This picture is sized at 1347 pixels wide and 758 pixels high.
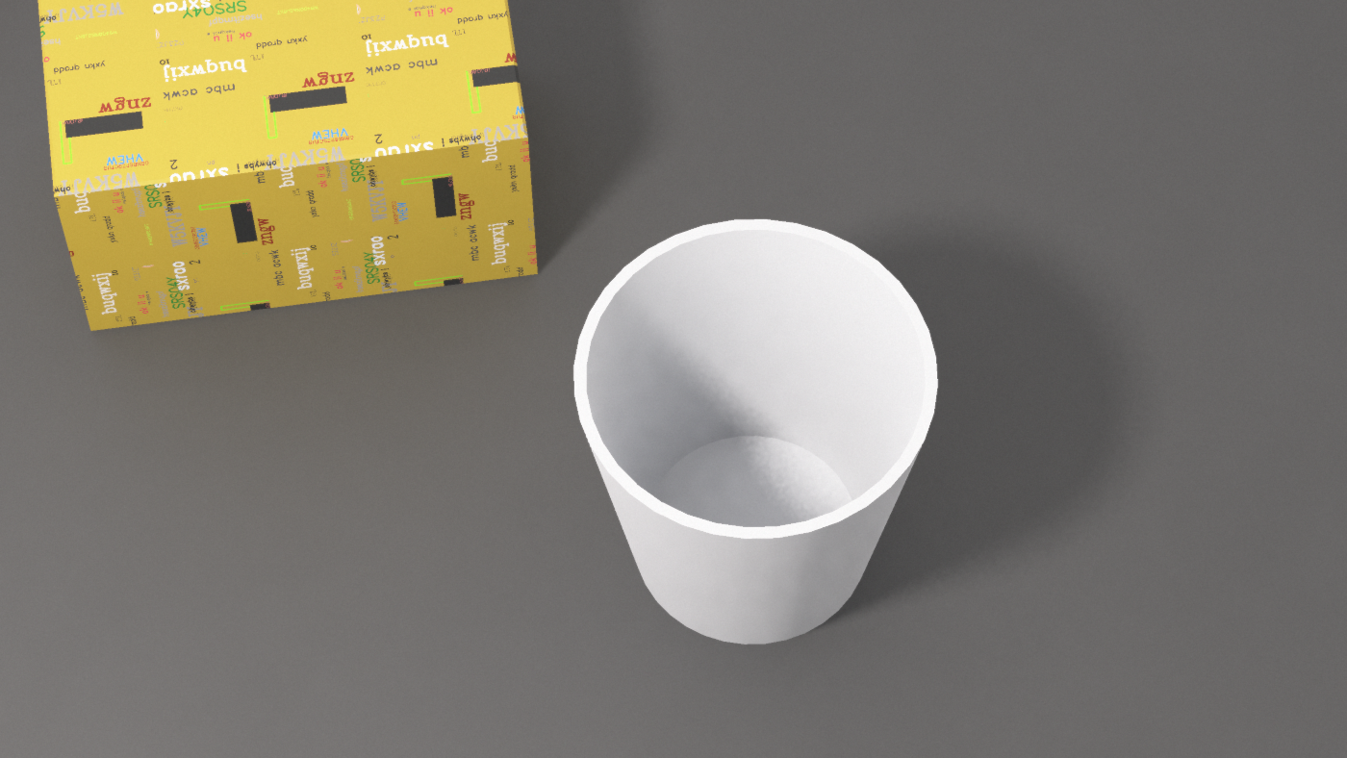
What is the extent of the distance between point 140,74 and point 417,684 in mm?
174

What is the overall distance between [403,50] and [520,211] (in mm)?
54

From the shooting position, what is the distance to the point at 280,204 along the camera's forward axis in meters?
1.03

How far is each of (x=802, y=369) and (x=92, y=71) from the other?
200 millimetres

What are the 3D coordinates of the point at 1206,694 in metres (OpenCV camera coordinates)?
(0.137, 0.081, 1.025)

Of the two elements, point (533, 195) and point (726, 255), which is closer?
point (726, 255)

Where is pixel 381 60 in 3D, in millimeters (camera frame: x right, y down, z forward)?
(-76, -83, 1034)

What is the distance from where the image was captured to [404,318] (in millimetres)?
1079

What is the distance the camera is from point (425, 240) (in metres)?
1.06

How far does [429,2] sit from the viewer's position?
1.04 meters

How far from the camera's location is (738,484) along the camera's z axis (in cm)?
105.0

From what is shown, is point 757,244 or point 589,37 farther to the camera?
point 589,37

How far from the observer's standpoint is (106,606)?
103.8 centimetres

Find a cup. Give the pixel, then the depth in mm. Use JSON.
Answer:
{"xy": [754, 419], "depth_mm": 1051}

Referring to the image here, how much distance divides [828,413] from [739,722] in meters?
0.08

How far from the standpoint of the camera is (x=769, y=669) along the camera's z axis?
1029 millimetres

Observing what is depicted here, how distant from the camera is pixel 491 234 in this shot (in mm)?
1063
